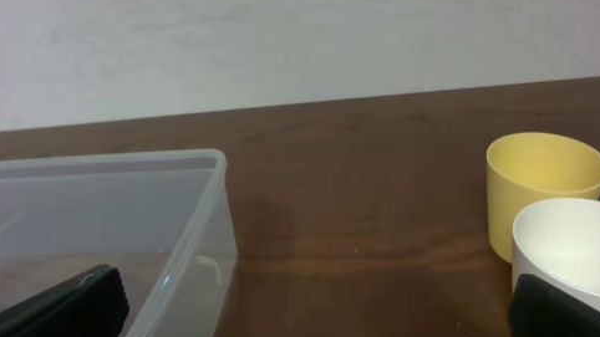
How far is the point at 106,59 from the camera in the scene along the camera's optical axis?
23.02 inches

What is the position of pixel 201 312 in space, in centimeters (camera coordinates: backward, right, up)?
(-26.2, -6.3, -9.2)

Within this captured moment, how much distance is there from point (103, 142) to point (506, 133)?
0.539 meters

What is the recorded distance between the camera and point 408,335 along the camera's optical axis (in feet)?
0.876

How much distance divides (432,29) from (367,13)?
0.293 feet

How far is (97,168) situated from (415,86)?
0.423 metres

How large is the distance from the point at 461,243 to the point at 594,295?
15.3cm

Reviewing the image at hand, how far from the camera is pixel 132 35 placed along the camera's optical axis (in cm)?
56.0

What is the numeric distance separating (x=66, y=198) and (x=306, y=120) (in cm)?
31.3

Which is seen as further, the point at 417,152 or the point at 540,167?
the point at 417,152

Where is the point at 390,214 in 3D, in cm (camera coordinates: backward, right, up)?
(-37.1, 8.3, -4.2)

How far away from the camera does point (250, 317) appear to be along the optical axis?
0.298m

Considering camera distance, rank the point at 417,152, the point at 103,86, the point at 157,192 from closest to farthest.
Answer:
the point at 157,192
the point at 417,152
the point at 103,86

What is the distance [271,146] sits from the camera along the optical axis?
512mm

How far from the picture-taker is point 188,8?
20.99 inches

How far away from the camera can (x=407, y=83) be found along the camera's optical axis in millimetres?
568

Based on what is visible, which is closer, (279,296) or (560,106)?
(279,296)

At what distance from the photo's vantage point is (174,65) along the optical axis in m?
0.579

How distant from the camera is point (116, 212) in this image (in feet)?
1.142

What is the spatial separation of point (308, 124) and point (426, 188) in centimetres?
20.7

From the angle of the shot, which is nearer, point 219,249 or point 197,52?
point 219,249

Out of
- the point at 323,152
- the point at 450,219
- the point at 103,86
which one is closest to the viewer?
the point at 450,219

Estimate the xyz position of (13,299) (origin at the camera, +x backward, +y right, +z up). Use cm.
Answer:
(-34.8, -24.2, -11.0)
